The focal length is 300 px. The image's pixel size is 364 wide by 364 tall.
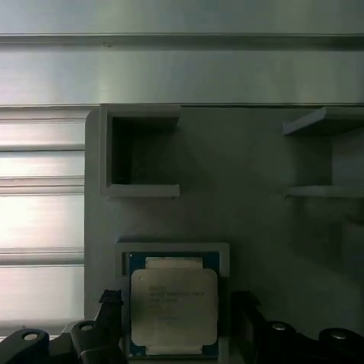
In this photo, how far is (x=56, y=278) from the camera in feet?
0.531

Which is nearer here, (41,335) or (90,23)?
(41,335)

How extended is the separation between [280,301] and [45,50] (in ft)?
0.628

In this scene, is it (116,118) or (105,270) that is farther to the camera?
(105,270)

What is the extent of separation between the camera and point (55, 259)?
0.162 m

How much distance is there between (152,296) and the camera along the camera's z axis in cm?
14.7

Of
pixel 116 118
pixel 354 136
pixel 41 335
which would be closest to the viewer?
pixel 41 335

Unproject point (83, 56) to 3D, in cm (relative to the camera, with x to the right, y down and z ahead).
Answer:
(-5.6, -7.0, 16.4)

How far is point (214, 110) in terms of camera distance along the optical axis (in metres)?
0.166

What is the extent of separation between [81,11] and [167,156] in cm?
9.5

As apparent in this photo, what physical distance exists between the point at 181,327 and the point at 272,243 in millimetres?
66

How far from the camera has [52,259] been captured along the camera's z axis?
6.38 inches

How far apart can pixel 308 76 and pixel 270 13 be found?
42 mm

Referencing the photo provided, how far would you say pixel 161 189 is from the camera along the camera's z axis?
0.409 feet

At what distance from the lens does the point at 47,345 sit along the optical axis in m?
0.093

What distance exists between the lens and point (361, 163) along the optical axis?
0.148 metres

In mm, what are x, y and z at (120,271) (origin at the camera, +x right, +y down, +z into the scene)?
(-31, 46, 150)
